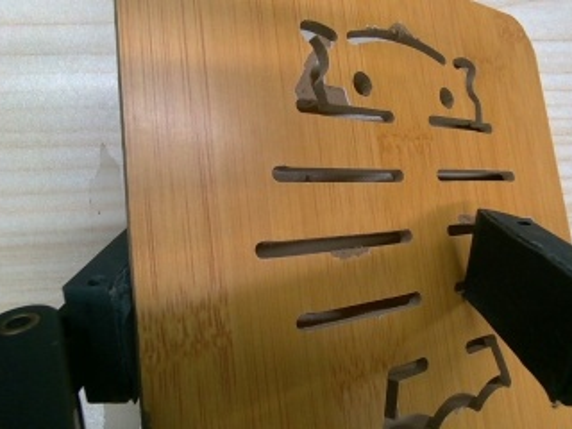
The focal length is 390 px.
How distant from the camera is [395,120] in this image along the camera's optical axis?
0.094 metres

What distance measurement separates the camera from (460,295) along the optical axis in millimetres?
93

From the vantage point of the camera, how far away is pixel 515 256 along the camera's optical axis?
0.256ft

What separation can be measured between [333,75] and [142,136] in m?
0.045

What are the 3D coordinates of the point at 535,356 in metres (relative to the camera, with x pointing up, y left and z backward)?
(-0.028, -0.048, -0.074)

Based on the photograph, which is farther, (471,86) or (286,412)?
(471,86)

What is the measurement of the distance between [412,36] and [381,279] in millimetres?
63

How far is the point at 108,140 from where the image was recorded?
11.8 cm

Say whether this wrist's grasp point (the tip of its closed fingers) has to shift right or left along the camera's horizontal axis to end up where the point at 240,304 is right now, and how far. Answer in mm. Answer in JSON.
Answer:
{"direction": "left", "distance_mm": 20}

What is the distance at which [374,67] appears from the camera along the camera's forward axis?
0.094 m

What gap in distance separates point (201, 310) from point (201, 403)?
0.052 ft

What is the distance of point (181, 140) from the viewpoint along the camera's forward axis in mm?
75

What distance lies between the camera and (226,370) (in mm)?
71

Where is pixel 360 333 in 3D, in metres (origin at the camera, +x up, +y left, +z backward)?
(-0.025, -0.016, -0.082)

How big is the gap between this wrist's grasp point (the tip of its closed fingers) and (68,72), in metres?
0.093

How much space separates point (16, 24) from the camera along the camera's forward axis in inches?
4.66

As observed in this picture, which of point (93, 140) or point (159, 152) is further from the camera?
point (93, 140)

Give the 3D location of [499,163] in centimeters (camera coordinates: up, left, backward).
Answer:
(1.4, -5.9, -10.6)

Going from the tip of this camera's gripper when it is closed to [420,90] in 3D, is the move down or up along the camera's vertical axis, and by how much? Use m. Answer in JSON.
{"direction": "up", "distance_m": 0.039}

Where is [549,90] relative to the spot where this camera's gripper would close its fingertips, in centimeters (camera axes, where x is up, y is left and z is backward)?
(5.5, -8.8, -3.1)

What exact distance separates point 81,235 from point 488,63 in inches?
5.09

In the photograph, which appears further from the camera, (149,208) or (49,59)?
(49,59)

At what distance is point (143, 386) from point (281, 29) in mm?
77

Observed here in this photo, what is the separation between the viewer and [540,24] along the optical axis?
147 millimetres

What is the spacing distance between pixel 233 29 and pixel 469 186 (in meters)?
0.069
